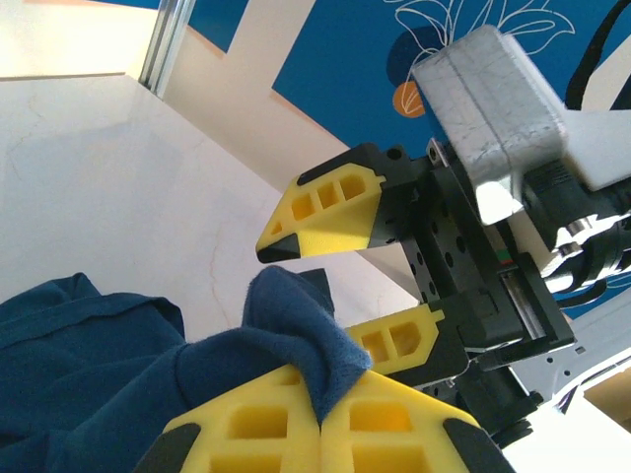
The point at (195, 322) sits 43 cm from the camera.
A string stretched from the point at (226, 181) to the point at (195, 322) would measure 30 cm.
Straight-line distance, the point at (117, 199) to the point at (125, 228): 5 cm.
The depth at the point at (226, 181) is 66 cm.
For the point at (125, 228) versus the point at (339, 384), the deeper object is the point at (125, 228).
The z-distance from the camera to the point at (117, 199) is 50 cm.
